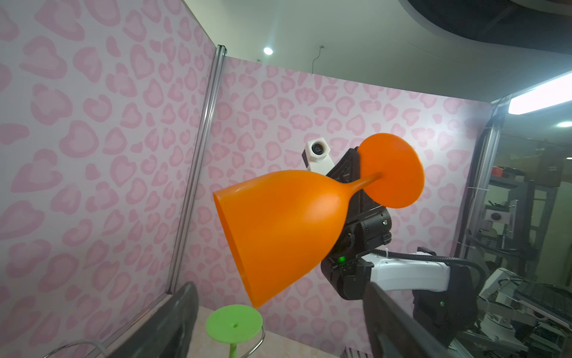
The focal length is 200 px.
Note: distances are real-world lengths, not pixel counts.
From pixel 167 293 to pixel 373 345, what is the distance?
95.6 cm

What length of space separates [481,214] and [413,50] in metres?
2.113

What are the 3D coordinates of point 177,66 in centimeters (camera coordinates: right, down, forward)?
(-32.1, -33.5, 63.5)

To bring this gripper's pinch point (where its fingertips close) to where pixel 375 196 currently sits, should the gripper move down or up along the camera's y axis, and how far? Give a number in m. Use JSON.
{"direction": "up", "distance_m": 0.034}

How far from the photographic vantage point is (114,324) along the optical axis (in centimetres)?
59.7

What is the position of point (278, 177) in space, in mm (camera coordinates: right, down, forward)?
(0, -1, 155)

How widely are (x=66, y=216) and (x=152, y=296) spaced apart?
467 mm

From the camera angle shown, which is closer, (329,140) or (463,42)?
(329,140)

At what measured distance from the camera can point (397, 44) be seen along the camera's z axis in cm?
206.6

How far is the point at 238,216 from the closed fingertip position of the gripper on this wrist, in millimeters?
49

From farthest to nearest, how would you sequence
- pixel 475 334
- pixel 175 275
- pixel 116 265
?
1. pixel 475 334
2. pixel 175 275
3. pixel 116 265

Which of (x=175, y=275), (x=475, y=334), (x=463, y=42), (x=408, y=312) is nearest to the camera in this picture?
(x=408, y=312)

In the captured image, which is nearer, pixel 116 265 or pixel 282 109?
pixel 116 265

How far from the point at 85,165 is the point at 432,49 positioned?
2.836m

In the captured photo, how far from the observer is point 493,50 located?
191.6 cm

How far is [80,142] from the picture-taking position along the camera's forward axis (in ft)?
1.376

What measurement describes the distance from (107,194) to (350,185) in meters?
0.583

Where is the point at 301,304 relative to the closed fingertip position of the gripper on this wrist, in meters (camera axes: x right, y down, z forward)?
(0.094, 0.408, 0.692)

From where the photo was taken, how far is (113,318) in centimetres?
59.0

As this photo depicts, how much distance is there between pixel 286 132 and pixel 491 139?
27.52 inches

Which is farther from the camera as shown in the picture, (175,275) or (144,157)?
(175,275)

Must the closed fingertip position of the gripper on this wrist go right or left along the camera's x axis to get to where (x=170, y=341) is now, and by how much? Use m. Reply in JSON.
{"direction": "left", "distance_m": 0.038}

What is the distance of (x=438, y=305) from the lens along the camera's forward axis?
1.242ft

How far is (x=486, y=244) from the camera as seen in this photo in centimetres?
61.8

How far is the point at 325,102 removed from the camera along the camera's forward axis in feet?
2.588

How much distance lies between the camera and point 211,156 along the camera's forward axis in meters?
0.834

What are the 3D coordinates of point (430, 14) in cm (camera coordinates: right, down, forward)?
(137.5, -138.7, 180.5)
